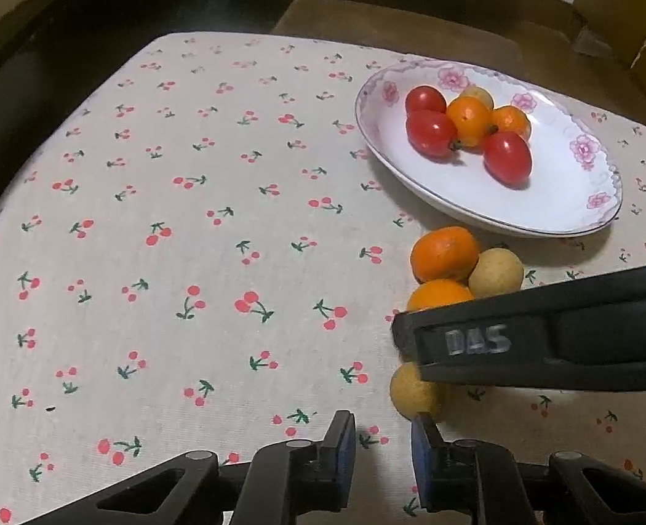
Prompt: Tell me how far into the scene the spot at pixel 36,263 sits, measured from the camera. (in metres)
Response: About 0.218 metres from the camera.

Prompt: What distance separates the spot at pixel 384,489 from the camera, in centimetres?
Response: 17.2 centimetres.

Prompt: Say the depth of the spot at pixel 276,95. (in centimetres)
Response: About 33.7 centimetres.

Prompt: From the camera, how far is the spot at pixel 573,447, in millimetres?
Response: Estimated at 187 millimetres.

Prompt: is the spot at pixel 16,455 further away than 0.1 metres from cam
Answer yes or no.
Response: Yes.

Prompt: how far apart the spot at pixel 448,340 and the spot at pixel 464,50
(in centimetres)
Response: ~44.9 centimetres

